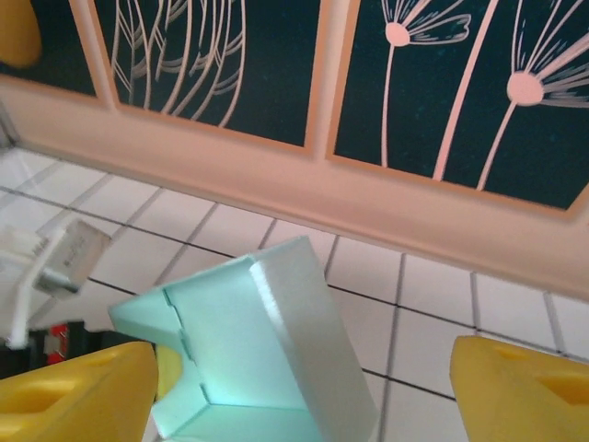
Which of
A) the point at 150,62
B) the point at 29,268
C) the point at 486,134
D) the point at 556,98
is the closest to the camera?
the point at 29,268

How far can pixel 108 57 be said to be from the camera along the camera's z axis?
526 millimetres

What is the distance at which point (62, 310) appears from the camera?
1.388 ft

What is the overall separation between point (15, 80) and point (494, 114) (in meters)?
0.739

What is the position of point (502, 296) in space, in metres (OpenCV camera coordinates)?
(0.284, 0.098, 0.491)

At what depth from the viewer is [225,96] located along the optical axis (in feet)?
1.659

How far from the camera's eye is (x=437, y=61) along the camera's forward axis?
1.302 ft

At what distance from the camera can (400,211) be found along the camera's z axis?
533 mm

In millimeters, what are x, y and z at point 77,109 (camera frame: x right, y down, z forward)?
(-364, -195, 606)

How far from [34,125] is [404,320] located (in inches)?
28.25

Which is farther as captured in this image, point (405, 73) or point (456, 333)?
point (456, 333)

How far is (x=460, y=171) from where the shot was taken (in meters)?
0.468

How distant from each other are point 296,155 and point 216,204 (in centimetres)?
15.5

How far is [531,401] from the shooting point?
0.063 meters

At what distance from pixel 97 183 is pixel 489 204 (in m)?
0.600

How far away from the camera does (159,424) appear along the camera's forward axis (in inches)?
9.47

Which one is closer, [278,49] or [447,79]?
[447,79]

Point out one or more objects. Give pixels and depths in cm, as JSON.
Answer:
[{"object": "wall", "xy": [277, 83], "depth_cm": 47.0}, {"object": "grey-white block", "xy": [69, 257], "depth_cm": 21.4}]
